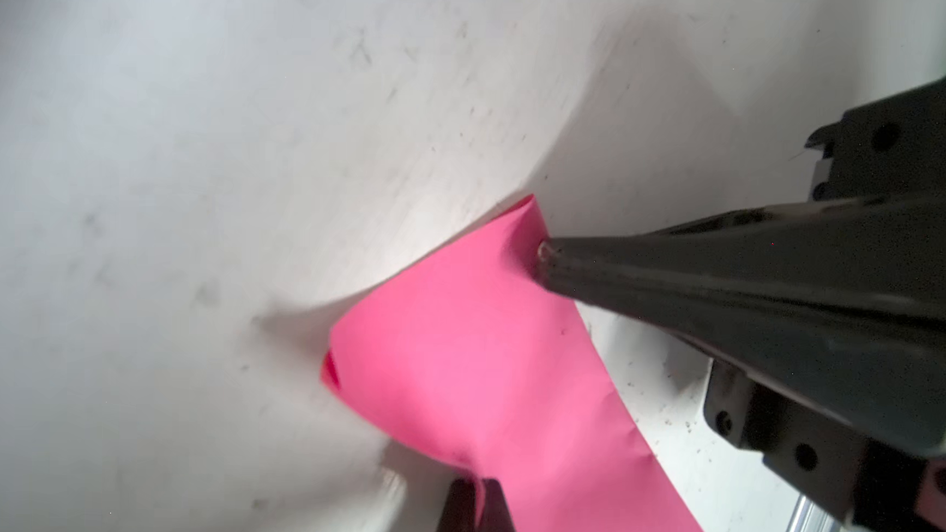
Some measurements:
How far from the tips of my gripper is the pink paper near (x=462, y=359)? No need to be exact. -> Approx. 3 cm.
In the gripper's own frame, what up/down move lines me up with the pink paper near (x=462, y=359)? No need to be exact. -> Up 3 cm.
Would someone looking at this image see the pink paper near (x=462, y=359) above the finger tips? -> Yes.
